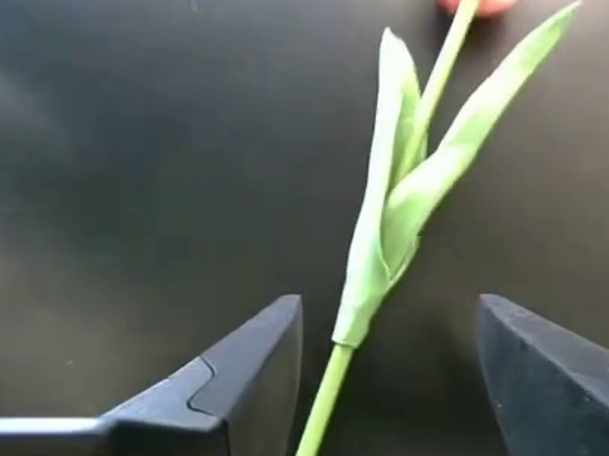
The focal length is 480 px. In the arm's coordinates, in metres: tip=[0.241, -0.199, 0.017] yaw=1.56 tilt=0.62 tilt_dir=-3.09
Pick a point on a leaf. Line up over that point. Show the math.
Leaf: at (419, 192)
Where the gripper would land: (395, 330)
Gap right in the picture ≈ 0.006 m
Gap up in the picture ≈ 0.035 m
Picture right, in the arm's axes = (cos(yaw), sin(yaw)) = (cos(1.56), sin(1.56)) = (0.011, 1.000)
Picture up, in the arm's axes = (-sin(yaw), cos(yaw)) = (-1.000, 0.011)
Move = gap right * picture right + gap up * picture up = 0.006 * (0.011, 1.000) + 0.035 * (-1.000, 0.011) = (-0.035, 0.006) m
Goal = tip + move = (0.241, -0.199) + (-0.035, 0.006) = (0.206, -0.193) m
Length of the move = sqrt((-0.035)^2 + 0.006^2) = 0.036 m
Lined up already (within 0.02 m)? 0.036 >= 0.02, so no
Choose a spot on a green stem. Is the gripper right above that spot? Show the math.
Green stem: at (323, 404)
Where the gripper would land: (395, 330)
Gap right in the picture ≈ -0.020 m
Gap up in the picture ≈ -0.019 m
Picture right, in the arm's axes = (cos(yaw), sin(yaw)) = (cos(1.56), sin(1.56)) = (0.011, 1.000)
Picture up, in the arm's axes = (-sin(yaw), cos(yaw)) = (-1.000, 0.011)
Move = gap right * picture right + gap up * picture up = -0.020 * (0.011, 1.000) + (-0.019) * (-1.000, 0.011) = (0.019, -0.020) m
Goal = tip + move = (0.241, -0.199) + (0.019, -0.020) = (0.260, -0.219) m
Length of the move = sqrt(0.019^2 + (-0.020)^2) = 0.028 m
Lined up (within 0.02 m)? 0.028 >= 0.02, so no
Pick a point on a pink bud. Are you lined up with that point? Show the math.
Pink bud: at (498, 3)
Where the gripper would land: (395, 330)
Gap right in the picture ≈ 0.032 m
Gap up in the picture ≈ 0.097 m
Picture right, in the arm's axes = (cos(yaw), sin(yaw)) = (cos(1.56), sin(1.56)) = (0.011, 1.000)
Picture up, in the arm's axes = (-sin(yaw), cos(yaw)) = (-1.000, 0.011)
Move = gap right * picture right + gap up * picture up = 0.032 * (0.011, 1.000) + 0.097 * (-1.000, 0.011) = (-0.097, 0.033) m
Goal = tip + move = (0.241, -0.199) + (-0.097, 0.033) = (0.144, -0.166) m
Length of the move = sqrt((-0.097)^2 + 0.033^2) = 0.102 m
Lined up (within 0.02 m)? 0.102 >= 0.02, so no
